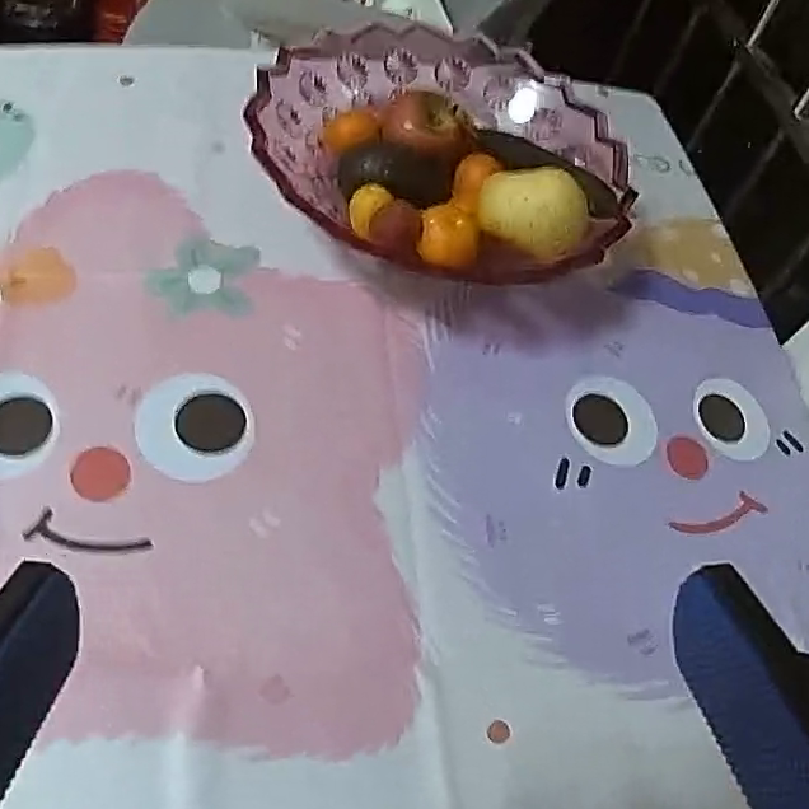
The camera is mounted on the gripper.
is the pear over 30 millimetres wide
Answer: Yes.
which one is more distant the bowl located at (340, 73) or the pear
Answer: In terms of distance to the camera, between the bowl located at (340, 73) and the pear the larger belongs to the bowl.
